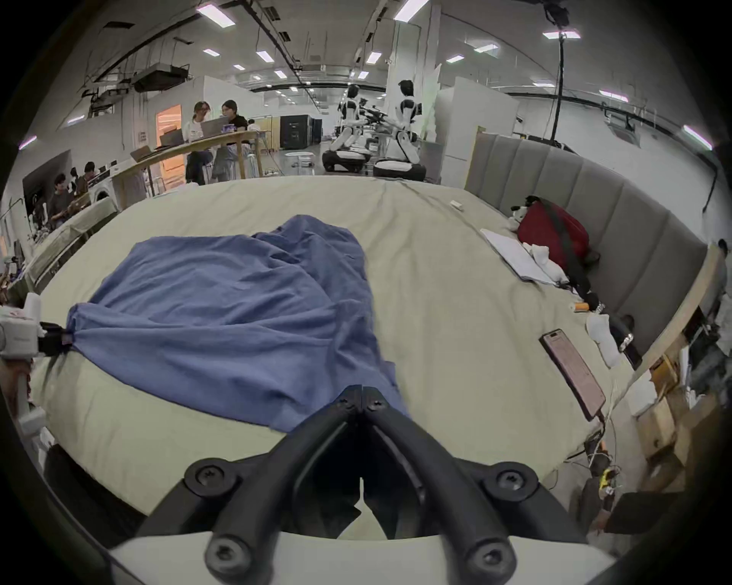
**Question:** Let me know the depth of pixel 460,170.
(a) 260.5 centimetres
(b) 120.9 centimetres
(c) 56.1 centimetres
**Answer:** (a)

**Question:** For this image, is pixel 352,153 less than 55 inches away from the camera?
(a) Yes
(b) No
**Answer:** (b)

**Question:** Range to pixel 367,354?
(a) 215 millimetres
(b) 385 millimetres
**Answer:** (a)

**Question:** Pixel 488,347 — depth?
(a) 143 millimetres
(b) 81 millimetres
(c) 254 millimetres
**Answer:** (c)

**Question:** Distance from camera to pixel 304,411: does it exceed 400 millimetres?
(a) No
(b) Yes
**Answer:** (a)

